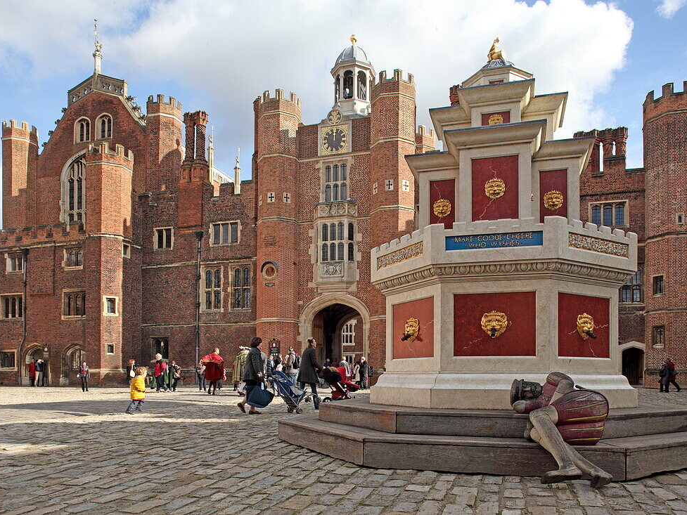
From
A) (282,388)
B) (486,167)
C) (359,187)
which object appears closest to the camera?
(486,167)

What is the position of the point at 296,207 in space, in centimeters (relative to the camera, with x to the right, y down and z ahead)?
(-250, -265, 3303)

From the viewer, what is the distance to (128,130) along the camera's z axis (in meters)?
39.7

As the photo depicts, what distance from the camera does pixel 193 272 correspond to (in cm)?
3547

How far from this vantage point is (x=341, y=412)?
29.4 ft

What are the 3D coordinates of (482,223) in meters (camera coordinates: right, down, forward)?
(1.90, -0.47, 8.43)

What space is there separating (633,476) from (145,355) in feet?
107

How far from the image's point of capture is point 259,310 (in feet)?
105

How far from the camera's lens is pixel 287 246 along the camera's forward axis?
32.3m

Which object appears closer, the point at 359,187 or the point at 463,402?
the point at 463,402

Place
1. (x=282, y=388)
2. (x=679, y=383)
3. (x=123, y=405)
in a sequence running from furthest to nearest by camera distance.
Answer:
(x=679, y=383)
(x=123, y=405)
(x=282, y=388)

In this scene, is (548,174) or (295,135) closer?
(548,174)

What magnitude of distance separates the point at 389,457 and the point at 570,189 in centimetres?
523

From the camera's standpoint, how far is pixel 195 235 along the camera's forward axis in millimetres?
35623

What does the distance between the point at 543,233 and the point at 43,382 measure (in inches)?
1342

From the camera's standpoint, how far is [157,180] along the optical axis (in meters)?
38.4

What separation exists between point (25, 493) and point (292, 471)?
2769 mm

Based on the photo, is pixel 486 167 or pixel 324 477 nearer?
pixel 324 477

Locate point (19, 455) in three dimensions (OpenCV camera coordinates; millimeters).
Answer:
(-4500, 2753, 8722)

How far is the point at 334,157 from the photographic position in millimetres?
32767

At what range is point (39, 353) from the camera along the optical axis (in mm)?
36663

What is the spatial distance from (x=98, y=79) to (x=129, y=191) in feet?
34.0

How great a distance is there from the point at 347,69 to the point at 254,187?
1152cm
